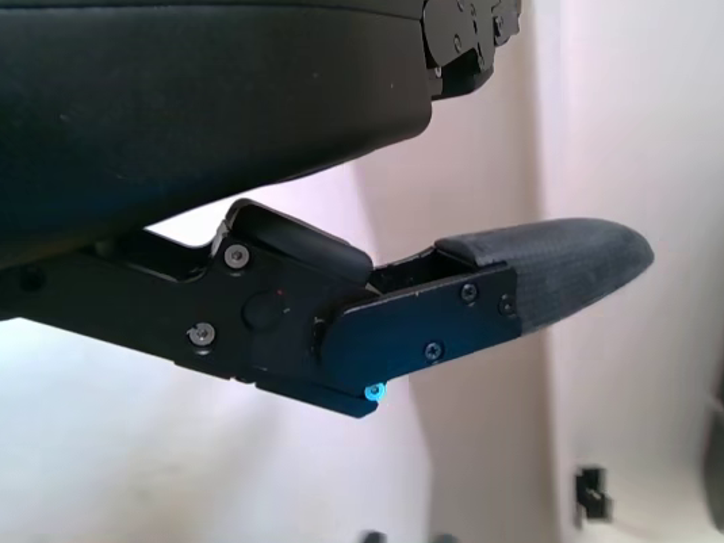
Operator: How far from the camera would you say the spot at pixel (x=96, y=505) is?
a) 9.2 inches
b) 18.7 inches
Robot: a) 9.2 inches
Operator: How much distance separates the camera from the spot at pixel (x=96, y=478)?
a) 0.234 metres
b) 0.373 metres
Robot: a) 0.234 metres
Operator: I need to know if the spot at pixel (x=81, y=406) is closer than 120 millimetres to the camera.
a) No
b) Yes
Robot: a) No
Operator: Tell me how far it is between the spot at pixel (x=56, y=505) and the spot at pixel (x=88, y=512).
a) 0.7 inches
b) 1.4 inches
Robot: a) 0.7 inches
